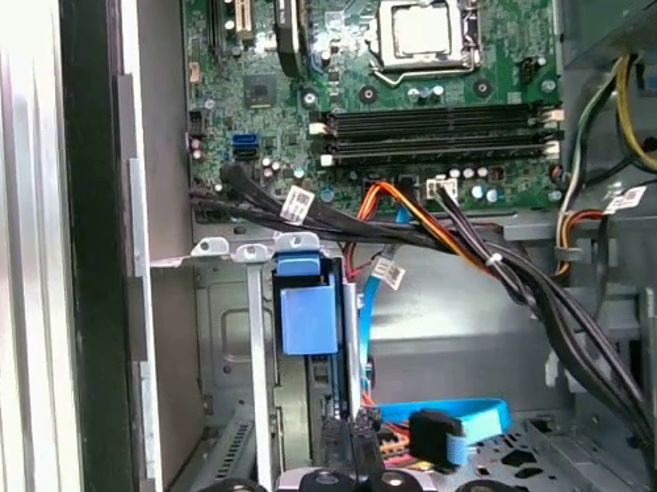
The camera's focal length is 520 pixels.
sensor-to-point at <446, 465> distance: 15.1cm
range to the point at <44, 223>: 36.3cm
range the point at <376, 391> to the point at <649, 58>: 28.6cm
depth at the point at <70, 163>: 18.6cm
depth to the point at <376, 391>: 36.2cm
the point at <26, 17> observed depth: 36.0cm
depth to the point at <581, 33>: 32.5cm
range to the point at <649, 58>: 33.8cm
